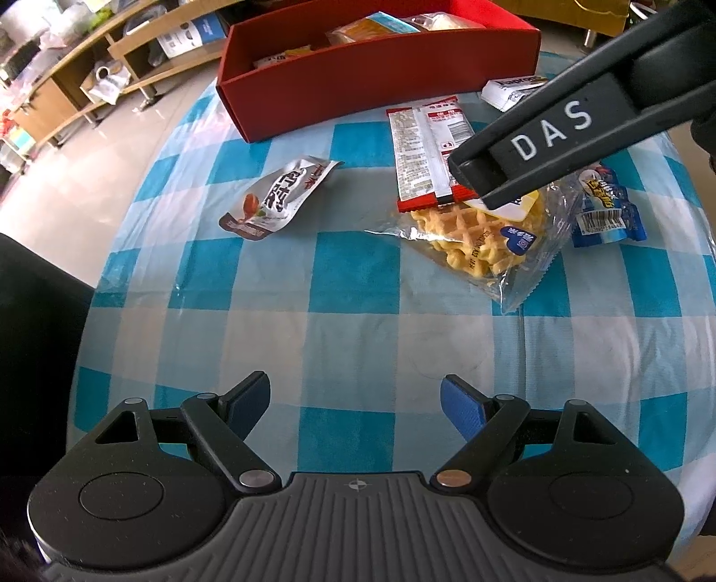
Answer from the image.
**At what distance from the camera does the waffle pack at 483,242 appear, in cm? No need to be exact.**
about 17 centimeters

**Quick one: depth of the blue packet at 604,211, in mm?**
about 176 millimeters

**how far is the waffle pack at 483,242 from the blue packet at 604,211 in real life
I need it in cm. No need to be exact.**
about 11 centimeters

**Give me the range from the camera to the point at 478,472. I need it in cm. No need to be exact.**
about 6 centimeters

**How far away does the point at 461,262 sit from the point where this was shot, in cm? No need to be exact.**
about 18 centimeters

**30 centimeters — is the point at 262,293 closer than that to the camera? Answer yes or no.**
yes

